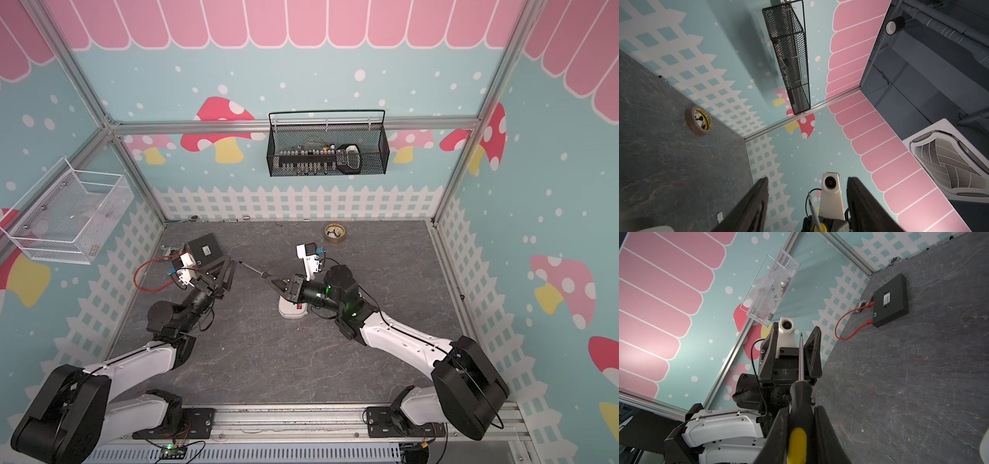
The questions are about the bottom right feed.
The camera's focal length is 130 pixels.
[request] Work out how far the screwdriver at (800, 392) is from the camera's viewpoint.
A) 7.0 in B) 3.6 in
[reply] B) 3.6 in
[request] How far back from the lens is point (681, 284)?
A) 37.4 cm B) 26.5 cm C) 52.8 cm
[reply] C) 52.8 cm
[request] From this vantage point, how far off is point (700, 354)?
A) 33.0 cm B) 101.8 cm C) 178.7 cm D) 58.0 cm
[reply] D) 58.0 cm
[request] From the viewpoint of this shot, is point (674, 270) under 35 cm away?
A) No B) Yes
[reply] A) No
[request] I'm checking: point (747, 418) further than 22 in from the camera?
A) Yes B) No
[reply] B) No
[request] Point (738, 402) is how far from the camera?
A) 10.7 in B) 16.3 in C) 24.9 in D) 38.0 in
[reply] A) 10.7 in
